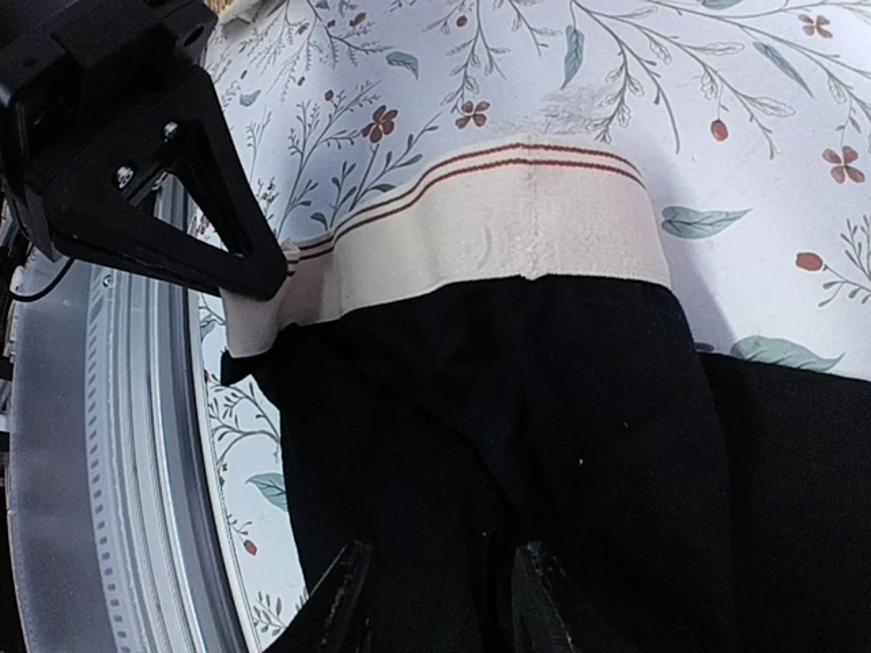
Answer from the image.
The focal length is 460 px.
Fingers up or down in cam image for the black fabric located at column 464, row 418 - Up.
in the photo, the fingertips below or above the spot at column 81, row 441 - Below.
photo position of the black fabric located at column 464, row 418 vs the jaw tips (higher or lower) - Higher.
